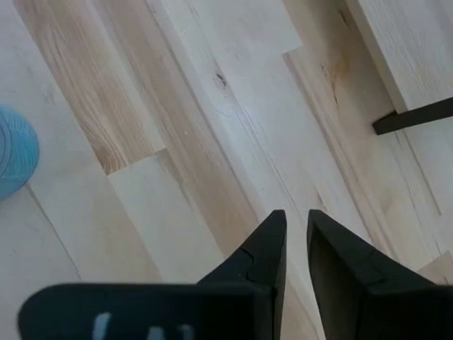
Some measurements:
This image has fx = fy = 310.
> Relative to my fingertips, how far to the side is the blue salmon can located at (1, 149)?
About 16.1cm to the left, I think.
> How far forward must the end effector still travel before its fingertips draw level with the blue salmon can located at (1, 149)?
6.7cm more.
